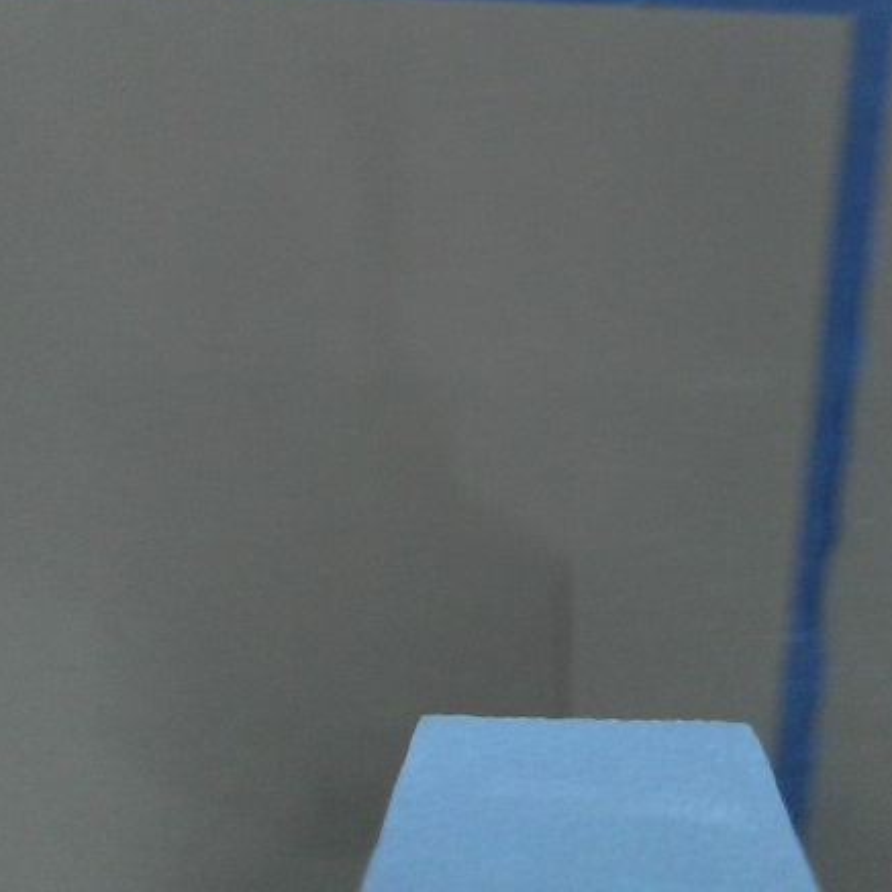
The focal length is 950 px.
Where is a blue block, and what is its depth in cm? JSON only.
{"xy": [507, 805], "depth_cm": 12.9}
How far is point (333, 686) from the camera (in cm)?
20.0
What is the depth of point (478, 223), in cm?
18.9
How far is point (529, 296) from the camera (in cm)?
19.1
